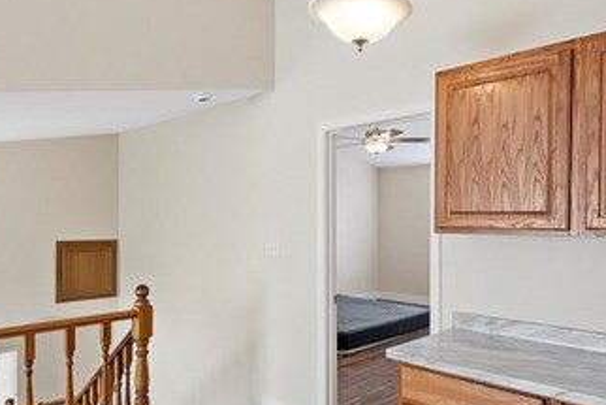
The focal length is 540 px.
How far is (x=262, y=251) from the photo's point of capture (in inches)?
157

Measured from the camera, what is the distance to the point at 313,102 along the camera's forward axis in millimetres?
3639

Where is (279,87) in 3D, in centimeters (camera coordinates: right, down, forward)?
(-17, -81, 391)

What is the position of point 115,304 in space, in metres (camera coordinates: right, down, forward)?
(-2.08, 1.14, 6.02)

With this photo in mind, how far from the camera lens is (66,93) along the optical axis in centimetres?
309

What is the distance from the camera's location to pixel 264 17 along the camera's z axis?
3925mm

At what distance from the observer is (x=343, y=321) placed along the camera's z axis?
6.09 metres

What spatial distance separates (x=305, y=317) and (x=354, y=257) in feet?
16.6

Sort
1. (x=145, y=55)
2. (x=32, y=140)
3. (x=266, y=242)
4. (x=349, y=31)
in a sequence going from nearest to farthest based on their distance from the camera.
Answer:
(x=349, y=31) → (x=145, y=55) → (x=266, y=242) → (x=32, y=140)

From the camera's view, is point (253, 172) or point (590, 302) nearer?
point (590, 302)

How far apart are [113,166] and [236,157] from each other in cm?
238

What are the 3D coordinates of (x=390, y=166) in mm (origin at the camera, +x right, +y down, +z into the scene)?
(1431, -575, 8902)

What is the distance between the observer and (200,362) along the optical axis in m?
4.67

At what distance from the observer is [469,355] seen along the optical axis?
2186mm

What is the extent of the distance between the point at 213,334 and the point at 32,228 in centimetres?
242

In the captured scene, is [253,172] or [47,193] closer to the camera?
[253,172]

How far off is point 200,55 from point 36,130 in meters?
1.92

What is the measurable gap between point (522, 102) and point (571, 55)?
9.4 inches

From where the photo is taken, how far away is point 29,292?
5.49m

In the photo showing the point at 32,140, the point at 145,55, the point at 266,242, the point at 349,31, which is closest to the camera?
the point at 349,31

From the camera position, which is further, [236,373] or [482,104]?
[236,373]

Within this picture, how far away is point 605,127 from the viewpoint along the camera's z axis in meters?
1.94

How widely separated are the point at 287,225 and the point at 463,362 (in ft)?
6.32
